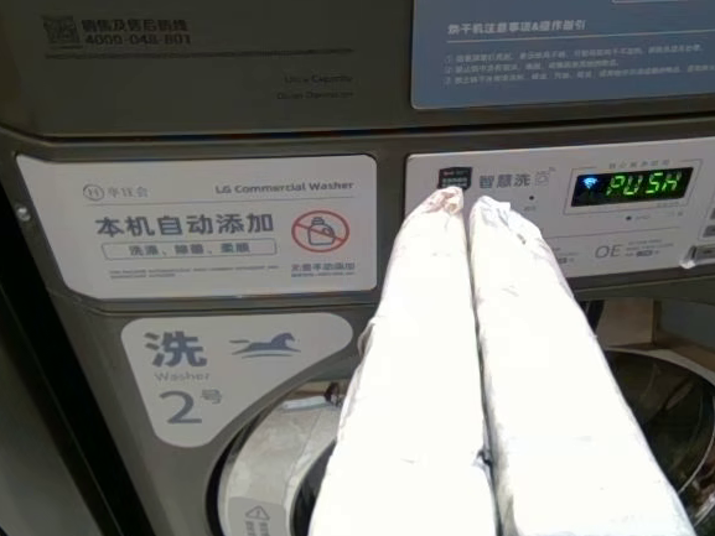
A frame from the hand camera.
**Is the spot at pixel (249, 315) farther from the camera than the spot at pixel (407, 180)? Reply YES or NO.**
YES

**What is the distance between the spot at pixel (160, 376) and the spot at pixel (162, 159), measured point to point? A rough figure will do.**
around 0.19 m

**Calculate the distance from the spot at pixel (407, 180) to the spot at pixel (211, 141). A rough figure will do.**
around 0.11 m

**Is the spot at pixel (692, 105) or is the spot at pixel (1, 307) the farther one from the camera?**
the spot at pixel (1, 307)

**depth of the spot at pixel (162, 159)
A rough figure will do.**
around 0.44 m

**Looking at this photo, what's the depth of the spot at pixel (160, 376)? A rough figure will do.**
around 0.57 m

